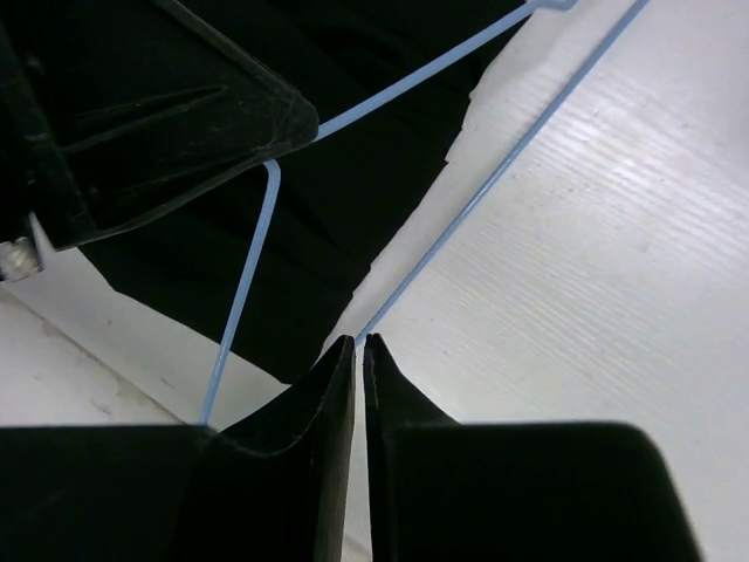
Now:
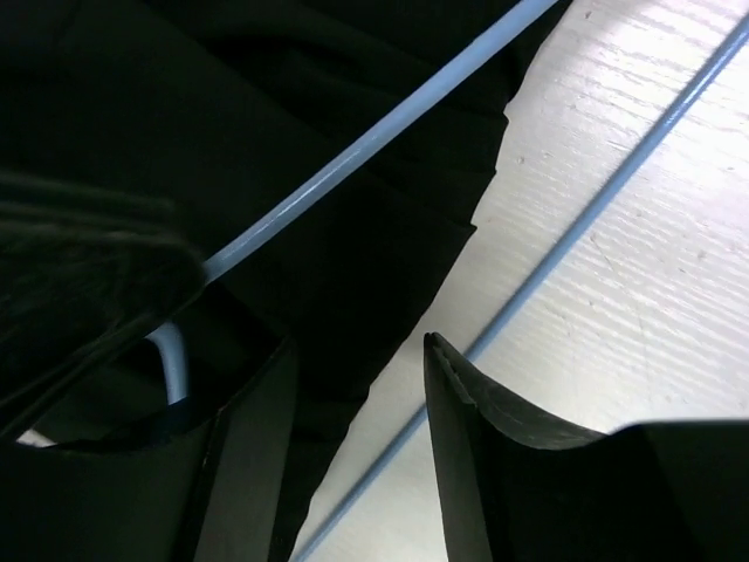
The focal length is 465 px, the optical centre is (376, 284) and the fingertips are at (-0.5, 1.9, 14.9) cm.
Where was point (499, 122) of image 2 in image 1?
[465, 99]
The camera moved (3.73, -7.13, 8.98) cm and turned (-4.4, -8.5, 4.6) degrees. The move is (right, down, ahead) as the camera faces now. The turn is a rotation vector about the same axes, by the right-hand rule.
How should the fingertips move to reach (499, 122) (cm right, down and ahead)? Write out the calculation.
In image 1: (465, 99)
Lens distortion: small
Without the rotation = (465, 99) rotated by (4.4, 8.5, -4.6) degrees = (526, 38)
Parallax in y = 38 − 122 = -84 px
Pixels from centre = 38 − 284 = -246 px
Depth = (focal length × move down − pixels from centre × move ahead) ÷ parallax = (465 × (-7.13) − (-246) × 8.98) ÷ (-84) = (-3315.45 − (-2209.08)) ÷ (-84) = -1106.37 ÷ (-84) = 13.2 cm
Right of the camera = (x − centre x) × depth ÷ focal length = (499 − 376) × 13.2 ÷ 465 = 3.5 cm
Down from the camera = (y − centre y) × depth ÷ focal length = (122 − 284) × 13.2 ÷ 465 = -4.6 cm
From the fingertips = (right, down, depth) − fingertips = (3.5, -4.6, 13.2) − (-0.5, 1.9, 14.9) = (4.0, -6.5, -1.7) cm
Between the fingers? no
